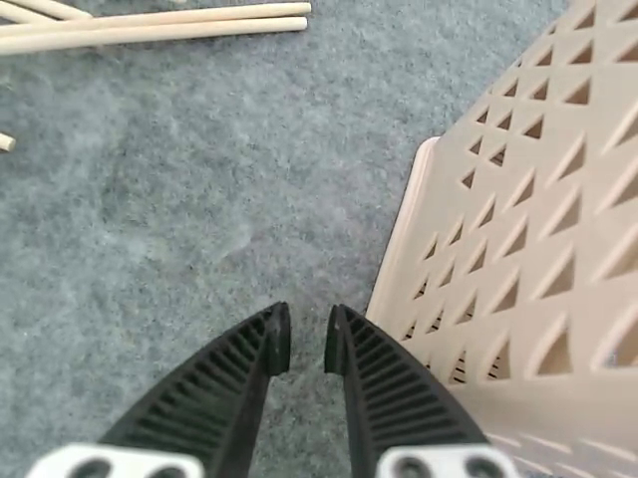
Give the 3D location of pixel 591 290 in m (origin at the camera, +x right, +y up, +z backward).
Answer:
(0.045, -0.009, -0.078)

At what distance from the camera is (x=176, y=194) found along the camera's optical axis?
0.17m

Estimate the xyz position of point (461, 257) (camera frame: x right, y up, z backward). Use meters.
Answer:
(0.038, -0.005, -0.129)

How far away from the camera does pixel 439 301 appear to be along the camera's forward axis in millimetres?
130

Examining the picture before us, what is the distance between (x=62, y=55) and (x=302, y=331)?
0.14 m

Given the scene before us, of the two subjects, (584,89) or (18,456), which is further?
(18,456)

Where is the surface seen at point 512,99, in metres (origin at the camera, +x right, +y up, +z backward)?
(0.060, 0.046, -0.146)

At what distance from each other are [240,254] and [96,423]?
0.235ft

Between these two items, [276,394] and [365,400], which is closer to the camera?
[365,400]

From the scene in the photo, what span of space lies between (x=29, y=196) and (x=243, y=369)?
10.6cm

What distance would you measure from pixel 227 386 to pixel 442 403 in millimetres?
44

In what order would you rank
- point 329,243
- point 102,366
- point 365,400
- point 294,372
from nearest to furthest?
point 365,400
point 102,366
point 294,372
point 329,243

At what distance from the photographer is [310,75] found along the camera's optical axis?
214 mm

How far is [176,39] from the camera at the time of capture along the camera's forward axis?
7.64 inches

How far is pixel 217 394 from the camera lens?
0.09 metres

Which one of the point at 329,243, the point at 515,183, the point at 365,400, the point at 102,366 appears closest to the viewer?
the point at 365,400

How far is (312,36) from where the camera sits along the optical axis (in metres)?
0.22

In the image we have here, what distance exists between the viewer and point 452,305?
0.399ft

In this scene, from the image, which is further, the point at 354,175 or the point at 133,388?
the point at 354,175

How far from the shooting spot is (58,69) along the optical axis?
0.560 feet

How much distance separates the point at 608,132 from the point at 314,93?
14.3cm

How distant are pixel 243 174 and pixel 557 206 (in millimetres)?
123

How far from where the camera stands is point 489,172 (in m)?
0.14
